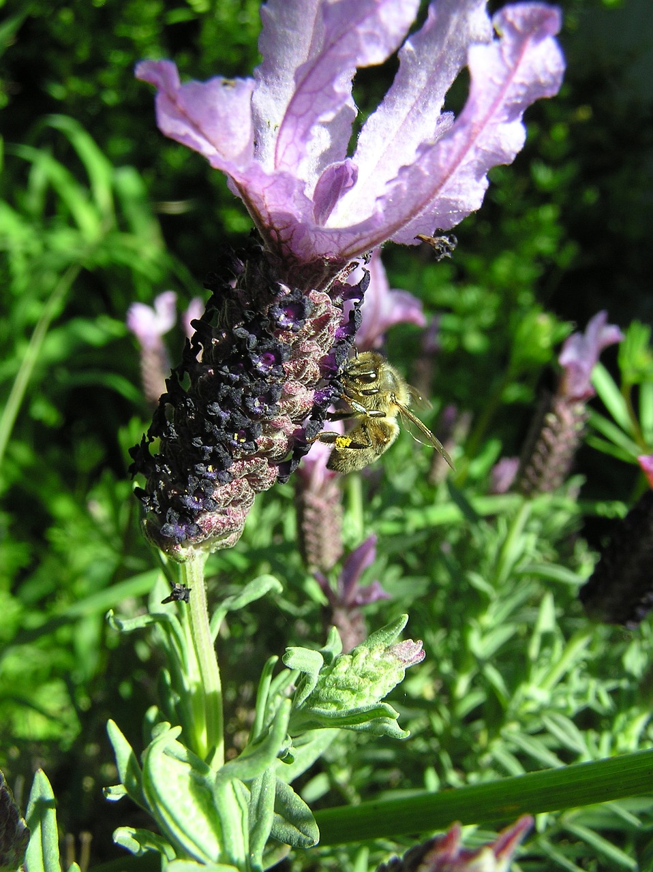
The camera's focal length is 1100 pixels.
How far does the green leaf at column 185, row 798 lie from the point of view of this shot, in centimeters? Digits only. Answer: 10.5
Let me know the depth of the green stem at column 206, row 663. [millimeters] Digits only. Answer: 111
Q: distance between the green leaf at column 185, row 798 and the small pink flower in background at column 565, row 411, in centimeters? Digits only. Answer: 9.3
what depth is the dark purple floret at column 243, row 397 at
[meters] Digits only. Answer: 0.099
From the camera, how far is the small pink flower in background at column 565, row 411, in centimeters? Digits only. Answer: 17.3
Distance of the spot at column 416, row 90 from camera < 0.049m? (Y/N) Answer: N.
